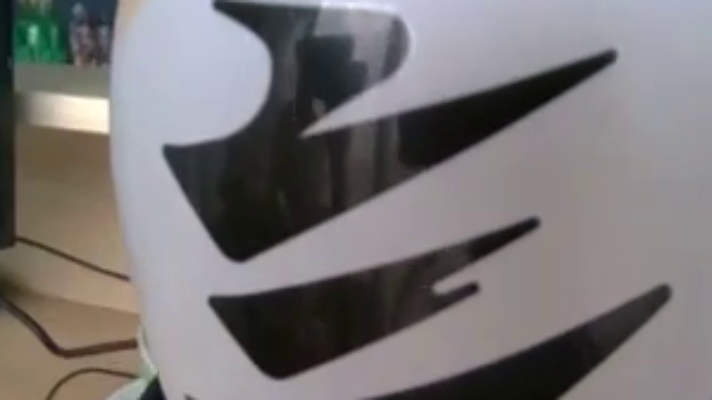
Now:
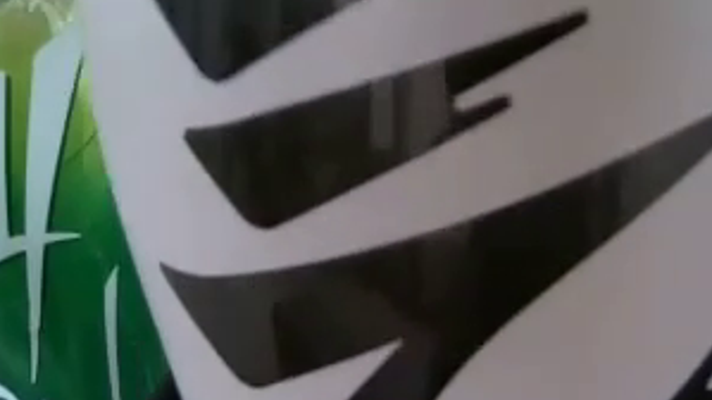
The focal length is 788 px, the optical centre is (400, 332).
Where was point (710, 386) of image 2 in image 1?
on the gripper
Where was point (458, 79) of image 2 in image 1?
moved
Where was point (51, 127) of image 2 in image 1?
out of view
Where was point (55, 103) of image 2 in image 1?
out of view
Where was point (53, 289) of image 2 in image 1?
out of view
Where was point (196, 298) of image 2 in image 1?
on the gripper
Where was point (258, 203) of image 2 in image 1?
on the gripper
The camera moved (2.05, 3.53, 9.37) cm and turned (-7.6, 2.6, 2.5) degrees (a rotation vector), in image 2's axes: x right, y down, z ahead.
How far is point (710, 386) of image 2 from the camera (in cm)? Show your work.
Match in image 1: it moves with the camera, so can't triangulate
Depth by eye ~ 6.0 cm
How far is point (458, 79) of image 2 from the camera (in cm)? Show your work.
Match in image 1: it moved, so can't triangulate
Depth by eye ~ 4.7 cm
